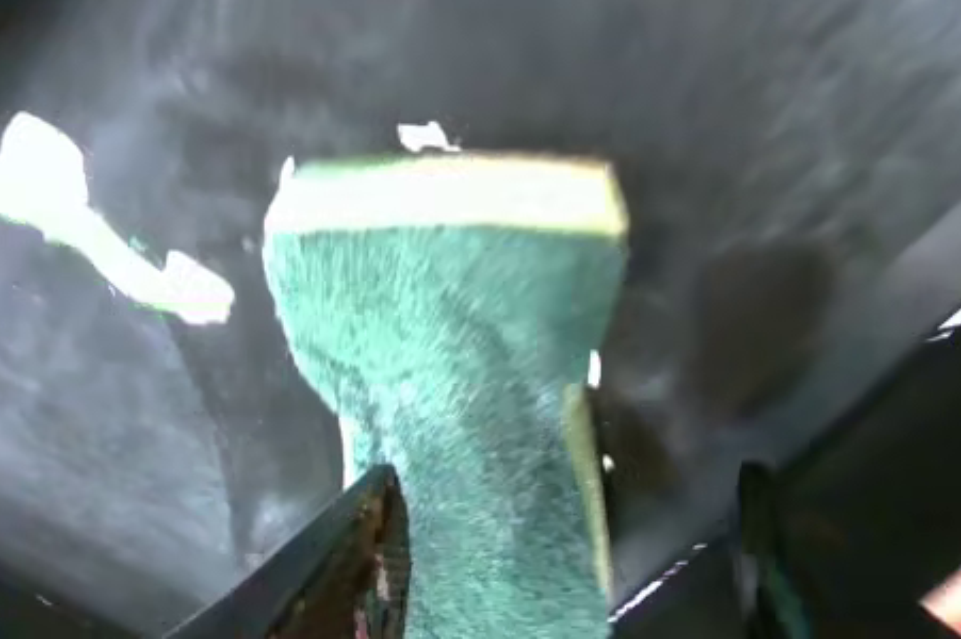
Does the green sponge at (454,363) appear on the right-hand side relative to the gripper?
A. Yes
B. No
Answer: B
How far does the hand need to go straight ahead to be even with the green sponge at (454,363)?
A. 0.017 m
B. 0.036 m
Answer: B
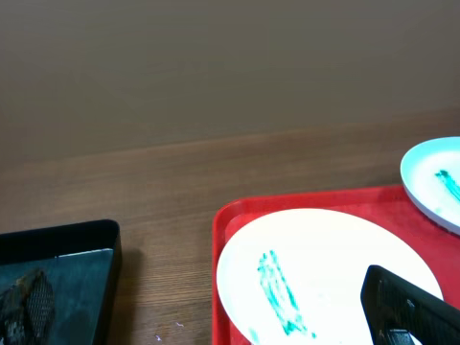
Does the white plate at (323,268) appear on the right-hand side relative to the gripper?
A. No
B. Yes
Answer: B
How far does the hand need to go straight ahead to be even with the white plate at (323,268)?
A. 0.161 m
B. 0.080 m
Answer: A
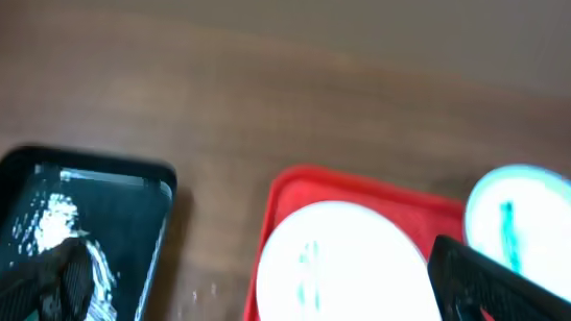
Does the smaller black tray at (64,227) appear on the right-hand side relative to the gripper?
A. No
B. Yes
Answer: A
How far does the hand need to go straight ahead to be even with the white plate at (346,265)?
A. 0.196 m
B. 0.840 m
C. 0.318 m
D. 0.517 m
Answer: A
